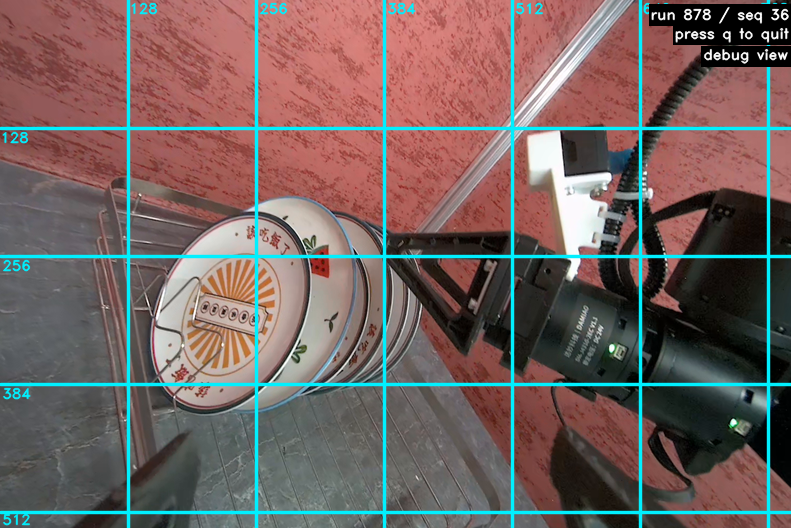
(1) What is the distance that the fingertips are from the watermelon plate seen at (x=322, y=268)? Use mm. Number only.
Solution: 270
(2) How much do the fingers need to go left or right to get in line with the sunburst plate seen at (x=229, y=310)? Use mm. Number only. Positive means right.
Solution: -138
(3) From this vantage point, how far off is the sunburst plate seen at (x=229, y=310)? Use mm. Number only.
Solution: 345
